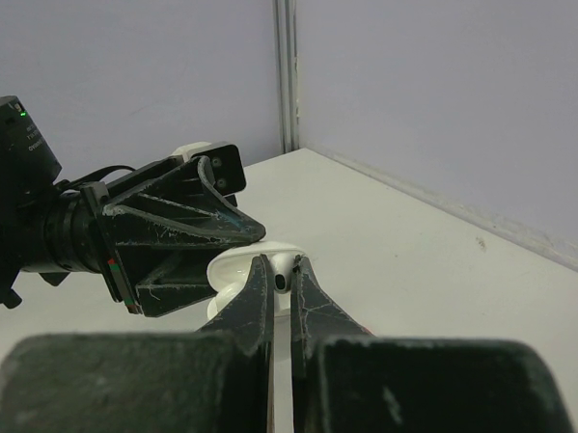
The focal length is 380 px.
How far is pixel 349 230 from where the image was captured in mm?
565

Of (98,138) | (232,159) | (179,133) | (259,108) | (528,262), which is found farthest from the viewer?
(259,108)

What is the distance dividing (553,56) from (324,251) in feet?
1.15

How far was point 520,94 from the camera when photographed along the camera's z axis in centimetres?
45.3

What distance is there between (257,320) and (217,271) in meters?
0.08

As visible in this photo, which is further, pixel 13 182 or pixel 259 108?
pixel 259 108

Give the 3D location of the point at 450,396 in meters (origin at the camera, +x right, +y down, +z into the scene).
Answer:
(0.013, 0.015, 0.031)

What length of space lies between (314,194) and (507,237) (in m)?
0.31

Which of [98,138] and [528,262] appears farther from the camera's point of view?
[98,138]

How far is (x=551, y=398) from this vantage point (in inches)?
1.22

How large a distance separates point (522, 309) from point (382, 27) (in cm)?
44.1

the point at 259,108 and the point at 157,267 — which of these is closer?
the point at 157,267

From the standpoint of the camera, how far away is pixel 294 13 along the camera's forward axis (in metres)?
0.72

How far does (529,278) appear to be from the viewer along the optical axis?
1.508ft

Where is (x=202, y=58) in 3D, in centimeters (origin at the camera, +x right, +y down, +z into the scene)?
(-15.8, -28.8, 68.6)

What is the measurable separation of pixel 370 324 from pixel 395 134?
0.35 metres

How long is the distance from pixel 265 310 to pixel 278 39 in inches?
29.77

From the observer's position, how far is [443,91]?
0.53 meters

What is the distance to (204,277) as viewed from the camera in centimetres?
18.9

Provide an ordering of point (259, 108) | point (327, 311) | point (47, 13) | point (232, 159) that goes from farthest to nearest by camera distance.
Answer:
point (259, 108)
point (47, 13)
point (232, 159)
point (327, 311)

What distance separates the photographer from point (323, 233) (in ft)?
1.84

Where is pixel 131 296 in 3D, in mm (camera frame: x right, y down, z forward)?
(-85, 43, 203)

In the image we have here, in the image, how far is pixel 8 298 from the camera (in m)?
0.26
